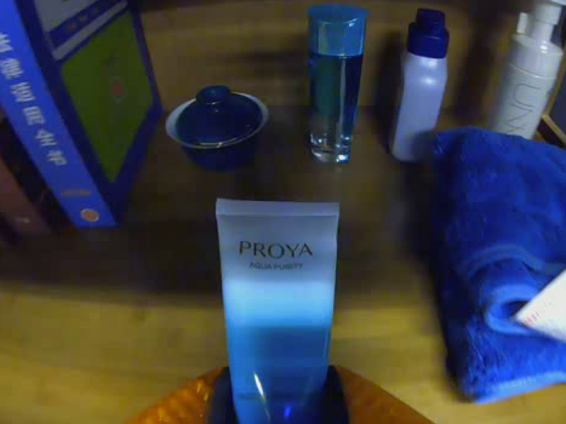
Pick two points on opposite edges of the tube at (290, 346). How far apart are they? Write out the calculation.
Physical span ≈ 3.2 cm
Edge pixels: (227, 346), (330, 346)
Span in pixels = 330 - 227 = 103 px
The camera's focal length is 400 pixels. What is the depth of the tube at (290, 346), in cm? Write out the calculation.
Depth = focal length * physical span / span in pixels = 400 * 3.2 / 103 = 12.4 cm
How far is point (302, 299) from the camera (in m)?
0.114
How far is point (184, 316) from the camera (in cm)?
18.4
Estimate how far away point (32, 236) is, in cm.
22.5
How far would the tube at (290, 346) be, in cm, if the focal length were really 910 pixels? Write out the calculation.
Depth = focal length * physical span / span in pixels = 910 * 3.2 / 103 = 28.3 cm
